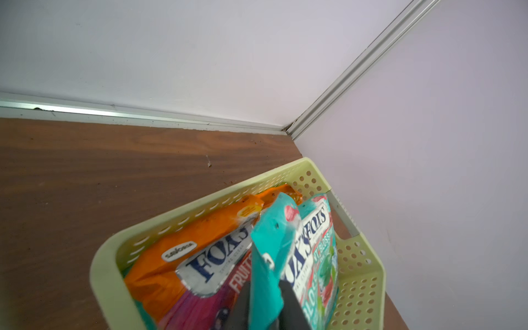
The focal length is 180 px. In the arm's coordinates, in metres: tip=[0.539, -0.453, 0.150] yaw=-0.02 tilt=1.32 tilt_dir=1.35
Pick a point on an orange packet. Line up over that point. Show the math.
Orange packet: pixel (194, 246)
Spot straight below the gripper: (264, 284)
Offset right in the picture ≈ -0.024 m
Offset up in the picture ≈ 0.034 m
Picture right, in the arm's axes = (cos(yaw), sin(yaw)) = (cos(-0.02), sin(-0.02)) = (1.000, -0.020)
Picture up, in the arm's axes = (-sin(yaw), cos(yaw)) = (0.020, 1.000)
Move = offset right * picture right + offset up * picture up = -0.024 * (1.000, -0.020) + 0.034 * (0.020, 1.000) = (-0.023, 0.034) m
Target = tip + move = (0.539, -0.453) + (-0.023, 0.034) = (0.516, -0.419) m
Distance to move = sqrt((-0.023)^2 + 0.034^2) = 0.041 m
Lined up already (within 0.02 m)? 0.041 >= 0.02, so no
